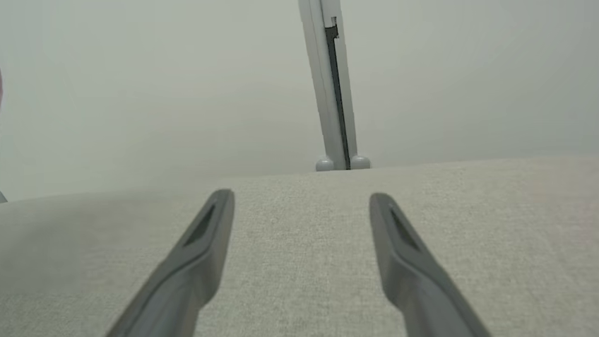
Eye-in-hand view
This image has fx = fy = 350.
Let me know the depth of the spot at x=249, y=63. Report lengths in cm. No need to be exact. Digits only.
64
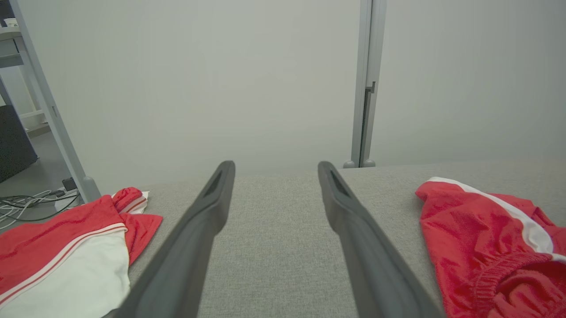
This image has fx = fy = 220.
Let me know the depth of the spot at x=493, y=237. Report lengths in cm. No need to be exact. Digits only.
22
